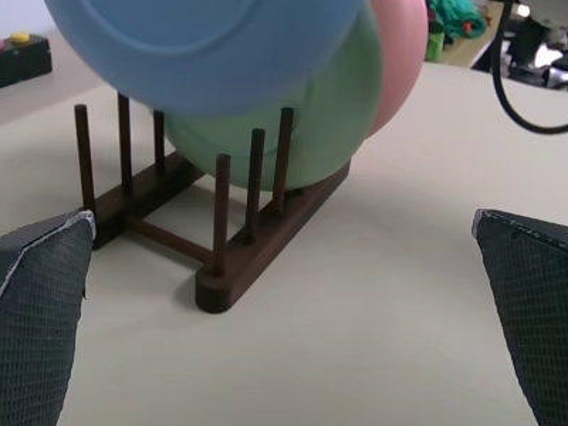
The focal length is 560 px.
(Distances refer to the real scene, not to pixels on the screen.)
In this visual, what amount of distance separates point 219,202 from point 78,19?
0.109m

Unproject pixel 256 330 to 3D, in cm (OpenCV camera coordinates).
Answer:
(-1.5, 6.1, 29.8)

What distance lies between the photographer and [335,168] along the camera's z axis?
0.357 m

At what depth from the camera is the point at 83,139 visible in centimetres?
32.0

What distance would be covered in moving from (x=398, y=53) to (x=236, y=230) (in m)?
0.150

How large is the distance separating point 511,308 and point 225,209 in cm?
20.2

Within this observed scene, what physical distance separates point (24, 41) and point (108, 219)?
346 mm

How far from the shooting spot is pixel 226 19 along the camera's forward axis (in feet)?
0.712

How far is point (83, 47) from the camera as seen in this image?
0.837ft

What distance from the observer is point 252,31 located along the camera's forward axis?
0.219 m

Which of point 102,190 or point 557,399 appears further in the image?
point 102,190

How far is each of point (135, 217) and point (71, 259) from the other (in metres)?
0.271

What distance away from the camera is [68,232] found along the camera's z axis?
8.9 cm

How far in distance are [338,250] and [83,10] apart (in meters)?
0.213

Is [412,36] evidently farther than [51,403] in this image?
Yes

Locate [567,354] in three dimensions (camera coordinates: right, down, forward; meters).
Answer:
(0.037, 0.019, 0.079)

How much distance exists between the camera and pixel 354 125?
33.5 cm

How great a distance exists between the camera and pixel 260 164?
0.324 m

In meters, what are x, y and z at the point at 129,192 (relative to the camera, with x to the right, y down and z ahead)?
(-0.101, -0.013, 0.362)

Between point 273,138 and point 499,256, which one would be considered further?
point 273,138

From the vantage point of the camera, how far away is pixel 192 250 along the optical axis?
12.87 inches
